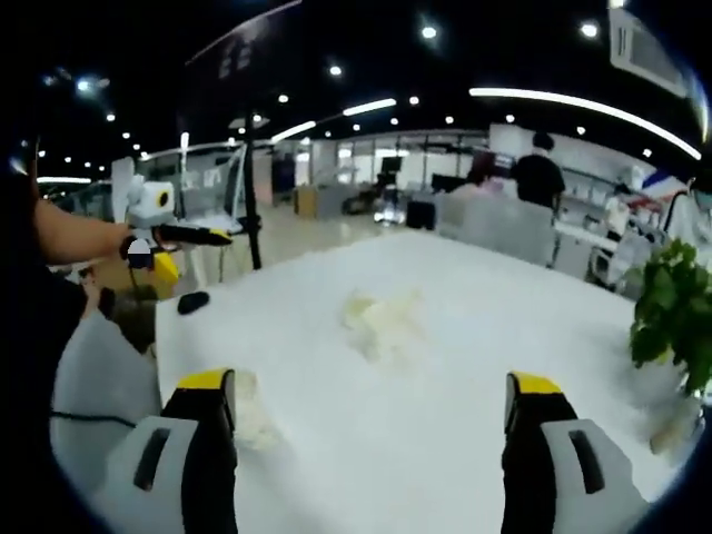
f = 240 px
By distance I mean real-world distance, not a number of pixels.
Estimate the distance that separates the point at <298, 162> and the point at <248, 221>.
About 211.4 inches.
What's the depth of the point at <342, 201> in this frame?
About 218.7 inches.
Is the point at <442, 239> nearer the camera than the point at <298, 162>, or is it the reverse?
The point at <442, 239>.
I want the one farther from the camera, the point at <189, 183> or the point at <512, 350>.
The point at <189, 183>.
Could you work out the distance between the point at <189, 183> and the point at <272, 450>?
About 263.1 inches.
